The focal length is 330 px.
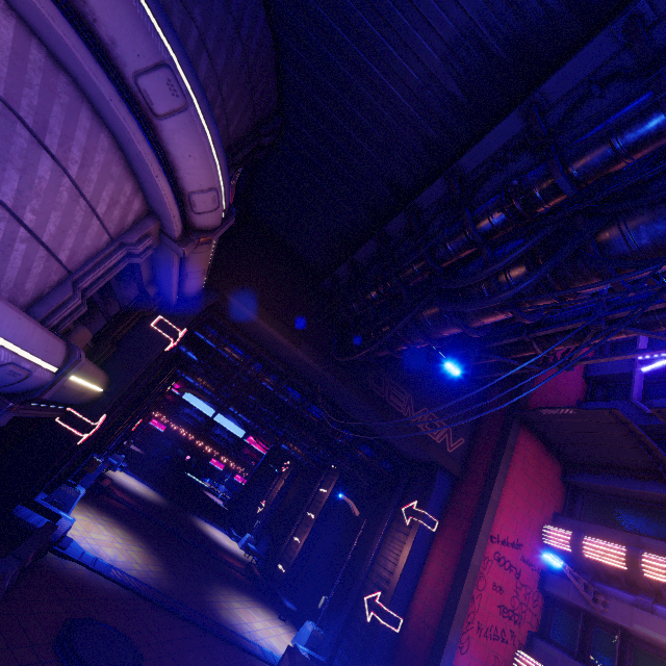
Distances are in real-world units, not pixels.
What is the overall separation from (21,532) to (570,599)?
18417 mm

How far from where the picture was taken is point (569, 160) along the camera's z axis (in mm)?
5879

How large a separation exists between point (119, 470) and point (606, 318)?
97.4 feet

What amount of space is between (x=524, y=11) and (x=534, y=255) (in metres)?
4.11

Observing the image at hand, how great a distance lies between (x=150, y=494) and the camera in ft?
77.0

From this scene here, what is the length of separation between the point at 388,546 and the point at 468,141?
16018 millimetres

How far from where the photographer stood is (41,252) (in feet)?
18.1

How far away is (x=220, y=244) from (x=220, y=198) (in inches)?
242

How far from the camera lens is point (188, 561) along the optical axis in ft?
52.4

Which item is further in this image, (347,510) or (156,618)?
(347,510)

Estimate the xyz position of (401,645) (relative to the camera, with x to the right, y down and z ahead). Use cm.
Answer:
(256, 1174, 1250)

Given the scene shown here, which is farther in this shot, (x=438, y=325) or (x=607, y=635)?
(x=607, y=635)

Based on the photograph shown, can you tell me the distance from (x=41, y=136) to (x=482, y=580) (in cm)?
1745

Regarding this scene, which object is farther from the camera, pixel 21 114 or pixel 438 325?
pixel 438 325

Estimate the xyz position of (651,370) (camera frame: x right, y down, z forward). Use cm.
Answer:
(1510, 180, 1577)

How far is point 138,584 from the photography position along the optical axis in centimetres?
1091

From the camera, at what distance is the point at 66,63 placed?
4.86 meters

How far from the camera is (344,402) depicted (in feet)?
51.0

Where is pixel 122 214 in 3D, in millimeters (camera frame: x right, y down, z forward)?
(-4138, -2319, 6539)

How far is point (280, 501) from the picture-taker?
93.4 ft

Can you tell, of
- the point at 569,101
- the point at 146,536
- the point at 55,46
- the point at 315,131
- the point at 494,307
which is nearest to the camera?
the point at 55,46

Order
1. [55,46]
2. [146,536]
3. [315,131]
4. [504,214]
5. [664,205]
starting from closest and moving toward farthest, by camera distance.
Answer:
[55,46] → [664,205] → [504,214] → [315,131] → [146,536]

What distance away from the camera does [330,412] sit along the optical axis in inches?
698
